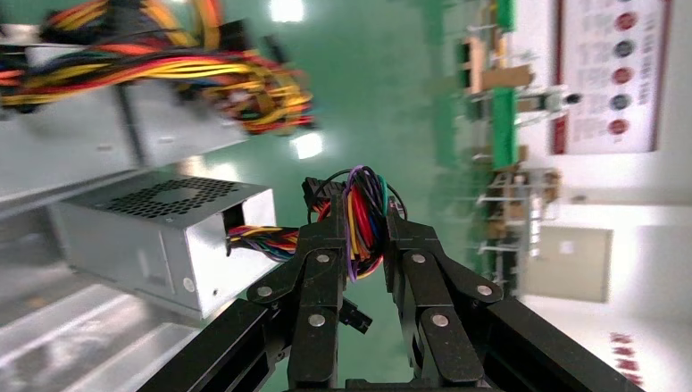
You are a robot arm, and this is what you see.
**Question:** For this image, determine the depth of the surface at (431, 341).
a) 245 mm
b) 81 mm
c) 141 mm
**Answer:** b)

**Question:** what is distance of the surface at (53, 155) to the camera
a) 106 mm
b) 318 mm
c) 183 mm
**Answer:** c)

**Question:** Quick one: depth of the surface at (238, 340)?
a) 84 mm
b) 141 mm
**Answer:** a)

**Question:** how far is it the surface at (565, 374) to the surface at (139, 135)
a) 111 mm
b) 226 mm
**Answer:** b)

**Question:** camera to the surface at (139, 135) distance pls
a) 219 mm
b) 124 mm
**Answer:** a)

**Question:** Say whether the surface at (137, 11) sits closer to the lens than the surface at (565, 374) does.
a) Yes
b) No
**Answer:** b)

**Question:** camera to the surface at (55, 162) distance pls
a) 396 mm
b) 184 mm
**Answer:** b)

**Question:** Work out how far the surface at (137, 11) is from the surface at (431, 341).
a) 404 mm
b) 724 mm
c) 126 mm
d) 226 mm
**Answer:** d)

